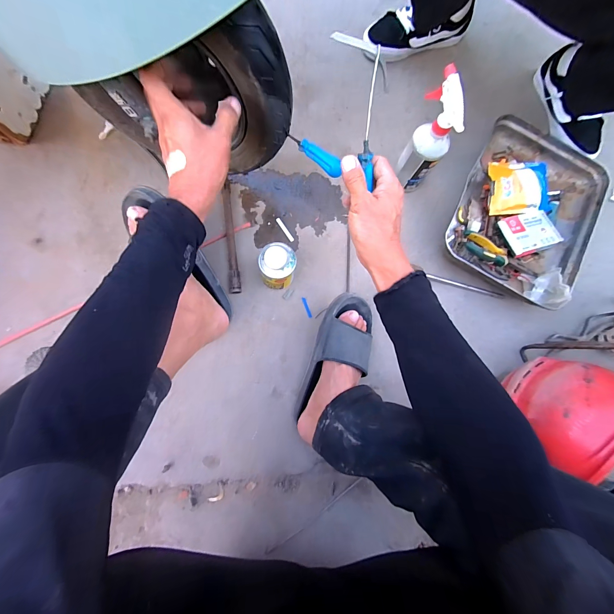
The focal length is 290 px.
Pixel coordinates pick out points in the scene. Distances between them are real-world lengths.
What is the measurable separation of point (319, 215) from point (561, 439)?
54.8 centimetres

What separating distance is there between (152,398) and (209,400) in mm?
192

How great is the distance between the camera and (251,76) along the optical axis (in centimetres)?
33.7

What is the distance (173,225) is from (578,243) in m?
0.752

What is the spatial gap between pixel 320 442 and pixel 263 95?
499 millimetres

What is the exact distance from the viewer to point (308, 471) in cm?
54.7

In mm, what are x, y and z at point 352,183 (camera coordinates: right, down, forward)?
(54, -148, 348)

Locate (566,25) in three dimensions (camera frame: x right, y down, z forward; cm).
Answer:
(51.7, -56.1, 57.9)

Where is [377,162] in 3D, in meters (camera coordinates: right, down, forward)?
(0.087, -0.180, 0.361)

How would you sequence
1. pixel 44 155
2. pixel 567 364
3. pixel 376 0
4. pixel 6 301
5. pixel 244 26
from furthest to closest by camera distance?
pixel 376 0 → pixel 44 155 → pixel 6 301 → pixel 567 364 → pixel 244 26

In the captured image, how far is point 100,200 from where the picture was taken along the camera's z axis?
1.892ft

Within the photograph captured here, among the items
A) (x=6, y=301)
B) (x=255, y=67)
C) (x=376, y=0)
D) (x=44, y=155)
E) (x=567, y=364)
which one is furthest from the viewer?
(x=376, y=0)

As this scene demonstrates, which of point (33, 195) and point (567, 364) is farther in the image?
point (33, 195)

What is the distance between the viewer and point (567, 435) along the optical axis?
0.415 metres

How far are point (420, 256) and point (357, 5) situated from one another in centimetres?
62.2

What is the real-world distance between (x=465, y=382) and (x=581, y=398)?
0.916ft

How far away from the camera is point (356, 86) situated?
2.136 feet

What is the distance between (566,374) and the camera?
1.512 ft

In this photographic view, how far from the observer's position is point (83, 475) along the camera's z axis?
0.210m

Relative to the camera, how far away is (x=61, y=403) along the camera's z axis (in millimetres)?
226

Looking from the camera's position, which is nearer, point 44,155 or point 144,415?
point 144,415

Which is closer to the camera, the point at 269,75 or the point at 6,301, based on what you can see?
the point at 269,75

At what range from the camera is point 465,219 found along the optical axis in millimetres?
606
